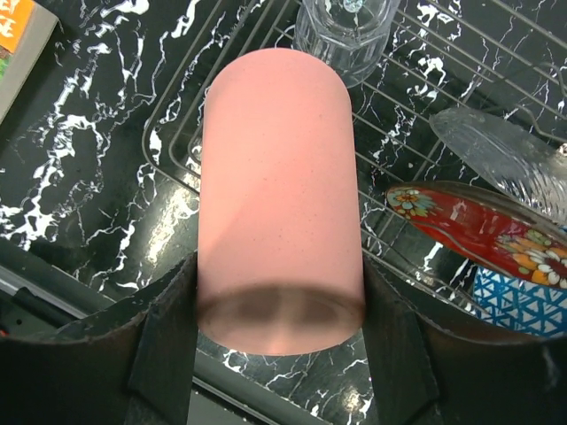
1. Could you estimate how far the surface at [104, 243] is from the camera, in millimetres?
370 millimetres from the camera.
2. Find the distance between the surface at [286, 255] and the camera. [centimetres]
Around 11.1 centimetres.
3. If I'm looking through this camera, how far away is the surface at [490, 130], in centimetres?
Depth: 26.1 centimetres.
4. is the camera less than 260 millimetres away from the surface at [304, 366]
Nope
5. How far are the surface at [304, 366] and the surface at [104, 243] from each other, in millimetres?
Looks like 254 millimetres.
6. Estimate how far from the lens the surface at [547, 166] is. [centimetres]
It's 25.2 centimetres away.
